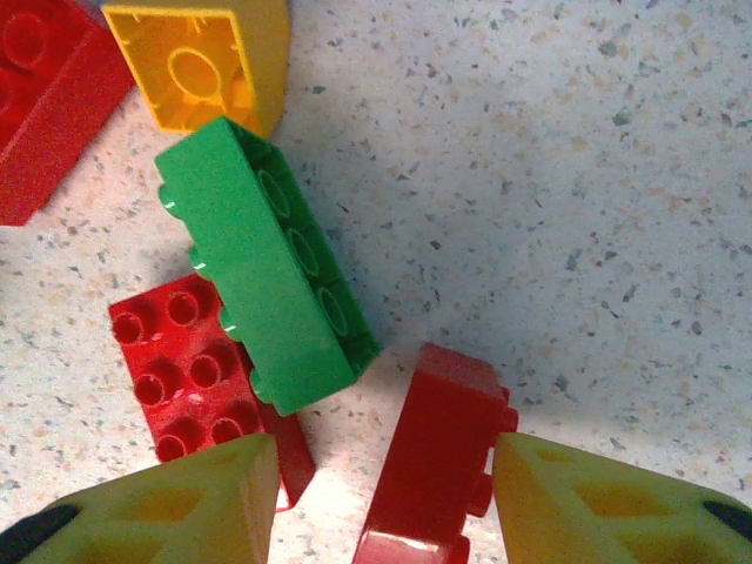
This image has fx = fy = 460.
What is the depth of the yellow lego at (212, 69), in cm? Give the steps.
Actual size ≈ 3.8 cm
Opposite edges: (129, 69), (287, 69)
Apparent size = 287 - 129 = 158 px
Distance from the camera = focal length * actual size / apparent size = 460 * 3.8 / 158 = 11.1 cm
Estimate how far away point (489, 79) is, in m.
0.117
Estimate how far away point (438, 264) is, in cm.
12.2
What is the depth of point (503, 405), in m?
0.091
